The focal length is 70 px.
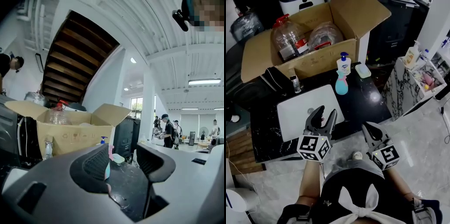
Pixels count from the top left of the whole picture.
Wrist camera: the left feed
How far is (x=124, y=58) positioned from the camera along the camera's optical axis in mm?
988

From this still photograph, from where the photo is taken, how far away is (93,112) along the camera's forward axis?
96.5 cm

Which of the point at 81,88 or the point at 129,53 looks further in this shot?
the point at 81,88

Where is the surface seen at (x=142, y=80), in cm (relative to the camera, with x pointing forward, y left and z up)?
(239.6, -120.8, 133.1)

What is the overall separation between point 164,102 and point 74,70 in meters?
4.354

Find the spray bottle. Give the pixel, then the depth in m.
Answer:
(110, 153), 0.298 m

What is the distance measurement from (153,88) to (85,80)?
1710 millimetres

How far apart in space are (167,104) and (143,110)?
3721 millimetres

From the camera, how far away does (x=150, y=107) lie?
128.1 centimetres

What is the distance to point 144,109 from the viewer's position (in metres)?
1.383

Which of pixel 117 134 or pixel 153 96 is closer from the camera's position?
pixel 117 134

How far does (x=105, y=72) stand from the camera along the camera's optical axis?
1.380 metres

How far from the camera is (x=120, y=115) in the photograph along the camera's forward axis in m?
0.642

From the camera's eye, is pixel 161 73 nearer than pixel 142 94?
Yes

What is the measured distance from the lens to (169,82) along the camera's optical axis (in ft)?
5.979

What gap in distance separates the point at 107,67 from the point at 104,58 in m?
0.220

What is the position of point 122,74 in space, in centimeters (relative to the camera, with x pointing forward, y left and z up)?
(96.7, -15.1, 60.2)

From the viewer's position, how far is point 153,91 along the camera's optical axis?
1.346 m
